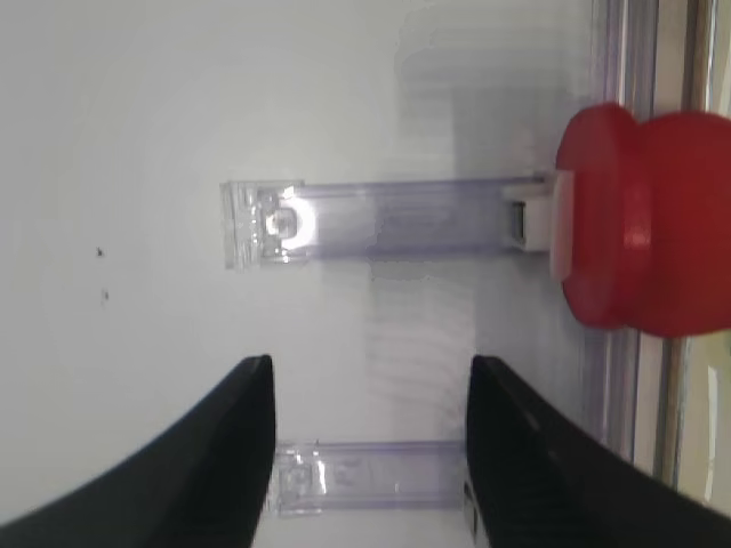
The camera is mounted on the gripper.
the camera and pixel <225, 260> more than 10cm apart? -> yes
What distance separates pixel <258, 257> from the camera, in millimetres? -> 262mm
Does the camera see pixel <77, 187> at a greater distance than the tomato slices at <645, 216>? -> yes
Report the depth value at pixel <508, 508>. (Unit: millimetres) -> 91mm
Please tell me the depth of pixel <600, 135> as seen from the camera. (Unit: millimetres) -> 189mm
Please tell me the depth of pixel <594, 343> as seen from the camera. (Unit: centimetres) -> 26.6cm
